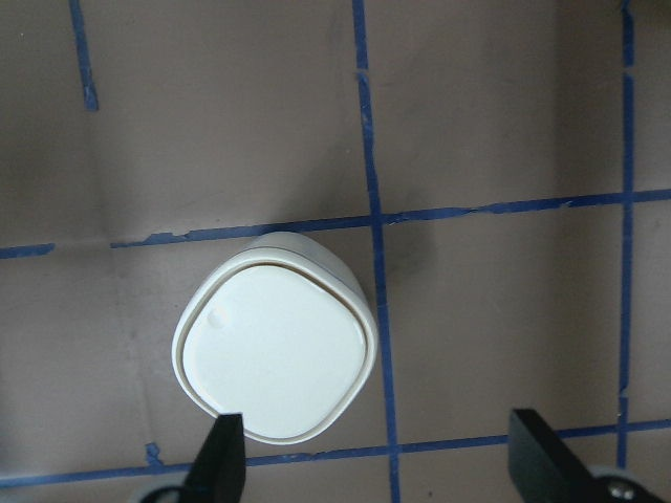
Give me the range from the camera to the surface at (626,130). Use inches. About 17.3 inches
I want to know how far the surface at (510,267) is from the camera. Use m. About 0.463 metres
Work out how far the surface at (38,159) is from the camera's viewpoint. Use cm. About 43.8 centimetres
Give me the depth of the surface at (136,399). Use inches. About 19.0 inches
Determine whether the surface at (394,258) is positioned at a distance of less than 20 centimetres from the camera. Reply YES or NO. NO
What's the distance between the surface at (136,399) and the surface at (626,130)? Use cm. About 52.9 centimetres
